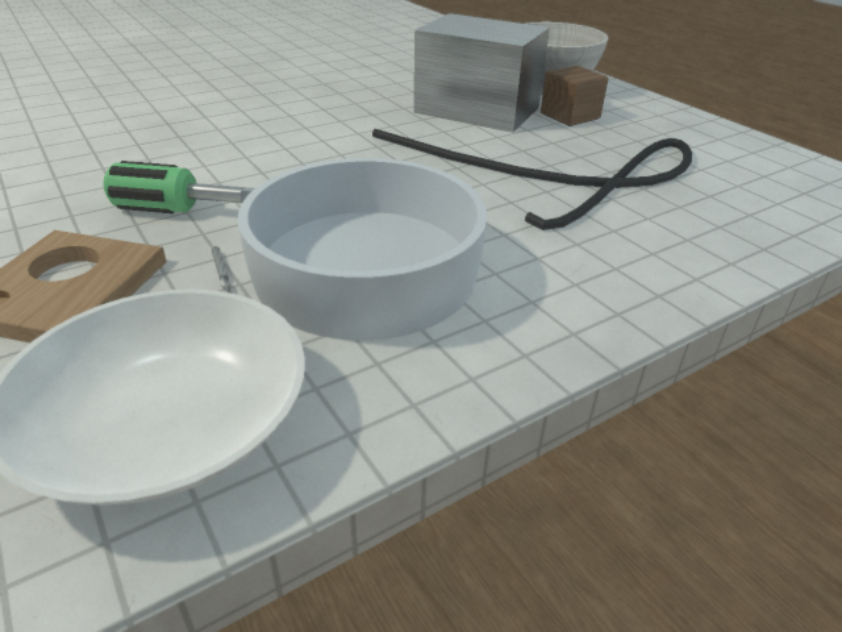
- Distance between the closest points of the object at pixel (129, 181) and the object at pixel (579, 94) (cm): 26
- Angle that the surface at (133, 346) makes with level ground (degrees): 38
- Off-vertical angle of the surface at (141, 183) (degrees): 38
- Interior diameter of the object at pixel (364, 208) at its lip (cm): 11
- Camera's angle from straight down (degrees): 53
